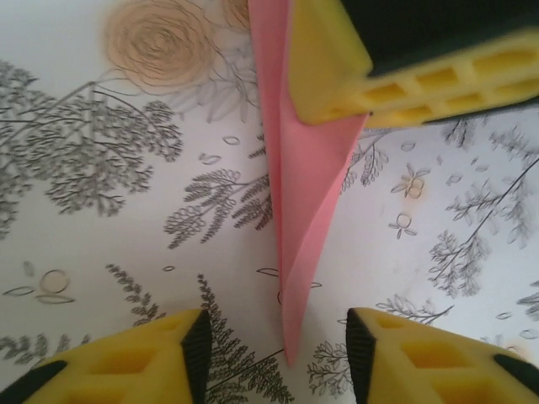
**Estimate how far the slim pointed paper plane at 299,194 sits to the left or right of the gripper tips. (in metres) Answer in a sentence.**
Measured left/right from the fingertips, the slim pointed paper plane at 299,194 sits 0.006 m right.

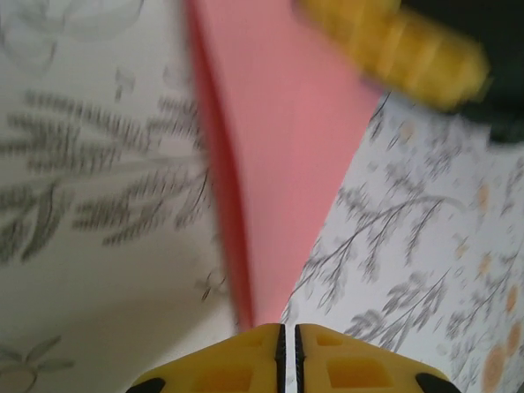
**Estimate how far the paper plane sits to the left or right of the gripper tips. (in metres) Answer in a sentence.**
Measured left/right from the fingertips, the paper plane sits 0.003 m left.

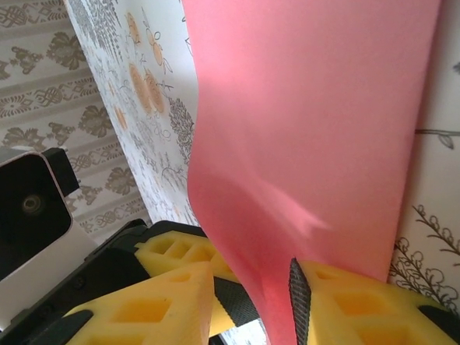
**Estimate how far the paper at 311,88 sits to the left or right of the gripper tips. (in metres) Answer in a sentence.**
Measured left/right from the fingertips, the paper at 311,88 sits 0.012 m right.

